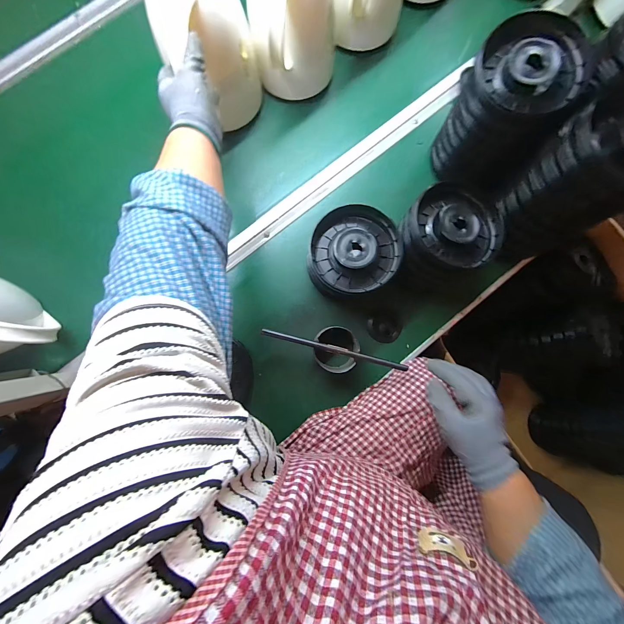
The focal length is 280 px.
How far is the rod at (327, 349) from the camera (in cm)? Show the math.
Opposite edges: (261, 331), (408, 369)
Real span ~ 24.2 cm
Span in the image = sqrt((408 - 261)**2 + (369 - 331)**2) = 152 px
Depth = focal length * real span / span in the image = 280 * 24.2 / 152 = 44.6 cm
